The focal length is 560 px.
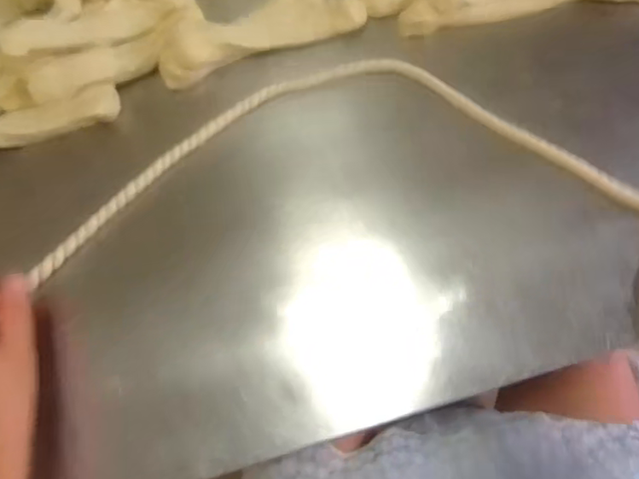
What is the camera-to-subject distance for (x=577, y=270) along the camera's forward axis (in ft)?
1.388

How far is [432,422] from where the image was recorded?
0.561 m

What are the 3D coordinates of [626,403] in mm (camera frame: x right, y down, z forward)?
(352, 189, 600)

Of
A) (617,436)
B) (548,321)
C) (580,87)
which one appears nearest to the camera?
(548,321)

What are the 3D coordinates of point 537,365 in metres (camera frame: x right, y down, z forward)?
(0.170, 0.098, 0.416)

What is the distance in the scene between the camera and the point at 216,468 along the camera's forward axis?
1.425 feet

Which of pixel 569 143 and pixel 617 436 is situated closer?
pixel 569 143

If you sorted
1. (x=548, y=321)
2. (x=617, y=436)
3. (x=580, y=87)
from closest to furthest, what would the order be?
(x=548, y=321)
(x=580, y=87)
(x=617, y=436)

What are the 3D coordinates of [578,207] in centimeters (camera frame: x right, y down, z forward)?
(21.0, -2.6, 42.7)

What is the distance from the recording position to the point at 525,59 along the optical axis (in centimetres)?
47.8

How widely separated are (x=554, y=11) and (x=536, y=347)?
30.0cm

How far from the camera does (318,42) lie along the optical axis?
0.518 m

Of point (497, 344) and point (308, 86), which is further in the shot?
point (308, 86)

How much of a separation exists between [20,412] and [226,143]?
250 millimetres

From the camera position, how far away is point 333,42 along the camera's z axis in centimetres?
51.8

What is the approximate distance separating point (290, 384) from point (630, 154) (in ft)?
1.118

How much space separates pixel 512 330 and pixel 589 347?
0.060 m

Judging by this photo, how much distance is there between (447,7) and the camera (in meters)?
0.494

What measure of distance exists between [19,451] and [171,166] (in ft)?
0.762

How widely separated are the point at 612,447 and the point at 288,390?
1.060ft

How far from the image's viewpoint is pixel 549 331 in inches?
16.48

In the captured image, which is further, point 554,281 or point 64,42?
point 64,42

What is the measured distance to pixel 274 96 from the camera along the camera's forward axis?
1.658ft
